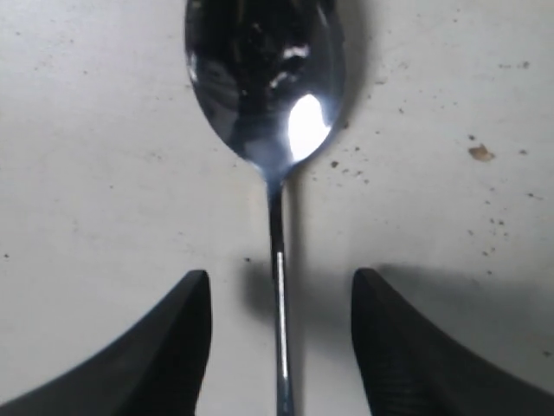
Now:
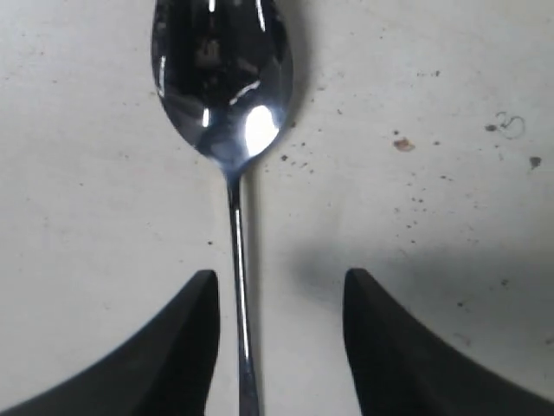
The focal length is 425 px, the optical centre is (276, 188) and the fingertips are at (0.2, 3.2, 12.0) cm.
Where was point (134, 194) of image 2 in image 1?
[165, 199]
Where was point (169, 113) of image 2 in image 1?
[201, 103]
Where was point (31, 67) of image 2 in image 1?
[61, 56]
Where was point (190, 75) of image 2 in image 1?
[226, 61]
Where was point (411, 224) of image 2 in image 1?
[488, 250]
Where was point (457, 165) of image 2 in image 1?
[548, 181]
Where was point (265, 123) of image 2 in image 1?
[312, 121]
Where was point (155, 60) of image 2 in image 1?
[188, 45]
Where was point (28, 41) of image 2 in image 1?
[58, 27]
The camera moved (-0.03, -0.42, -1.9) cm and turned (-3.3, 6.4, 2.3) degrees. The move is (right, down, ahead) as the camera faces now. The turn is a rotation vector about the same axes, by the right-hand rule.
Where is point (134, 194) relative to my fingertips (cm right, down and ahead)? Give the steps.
Match in image 1: (165, 199)
Lens distortion: small
With the camera's turn undone = (165, 199) rotated by (3.3, -6.4, -2.3) degrees = (113, 180)
Parallax in x = 113 − 134 = -21 px
Pixels from centre = 113 − 276 = -163 px
Depth = (focal length × move right − pixels from centre × move ahead) / parallax = (425 × (-0.03) − (-163) × (-1.9)) / (-21) = (-12.75 − 309.7) / (-21) = -322.45 / (-21) = 15.4 cm
Right of the camera = (x − centre x) × depth / focal length = (134 − 276) × 15.4 / 425 = -5.1 cm
Down from the camera = (y − centre y) × depth / focal length = (194 − 188) × 15.4 / 425 = 0.2 cm
Offset = (right, down, depth) − fingertips = (-5.1, 0.2, 15.4) − (0.2, 3.2, 12.0) = (-5.3, -3.0, 3.4) cm
Would closing now pinch that exact spot? no
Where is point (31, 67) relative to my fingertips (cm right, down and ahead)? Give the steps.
Match in image 1: (61, 56)
Lens distortion: small
With the camera's turn undone = (61, 56) rotated by (3.3, -6.4, -2.3) degrees = (-14, 29)
Parallax in x = -14 − 31 = -45 px
Pixels from centre = -14 − 276 = -290 px
Depth = (focal length × move right − pixels from centre × move ahead) / parallax = (425 × (-0.03) − (-290) × (-1.9)) / (-45) = (-12.75 − 551) / (-45) = -563.75 / (-45) = 12.5 cm
Right of the camera = (x − centre x) × depth / focal length = (31 − 276) × 12.5 / 425 = -7.2 cm
Down from the camera = (y − centre y) × depth / focal length = (67 − 188) × 12.5 / 425 = -3.6 cm
Offset = (right, down, depth) − fingertips = (-7.2, -3.6, 12.5) − (0.2, 3.2, 12.0) = (-7.4, -6.8, 0.5) cm
Would closing now pinch that exact spot? no
